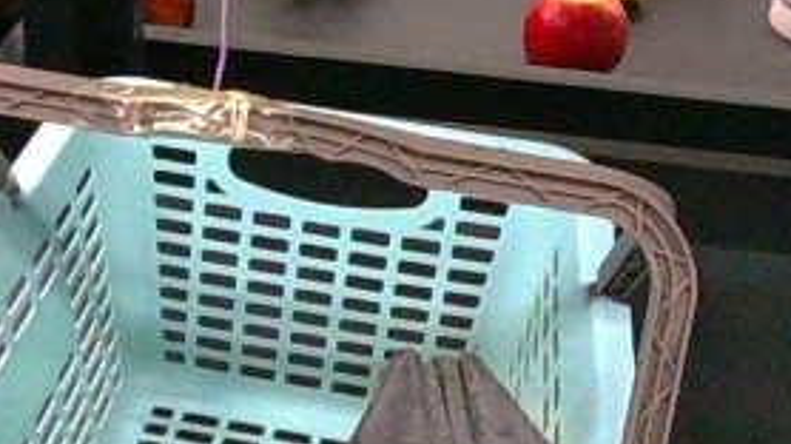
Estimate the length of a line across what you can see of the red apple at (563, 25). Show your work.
Physical span ≈ 9.4 cm
Edge pixels: (524, 25), (627, 25)
Span in pixels = 627 − 524 = 103 px
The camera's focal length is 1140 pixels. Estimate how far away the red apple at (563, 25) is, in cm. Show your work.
Distance = focal length × physical span ÷ span in pixels = 1140 × 9.4 ÷ 103 = 104.0 cm
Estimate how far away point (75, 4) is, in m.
0.85
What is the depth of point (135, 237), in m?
0.64
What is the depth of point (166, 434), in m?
0.67
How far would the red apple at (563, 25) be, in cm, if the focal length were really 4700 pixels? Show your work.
Distance = focal length × physical span ÷ span in pixels = 4700 × 9.4 ÷ 103 = 428.9 cm
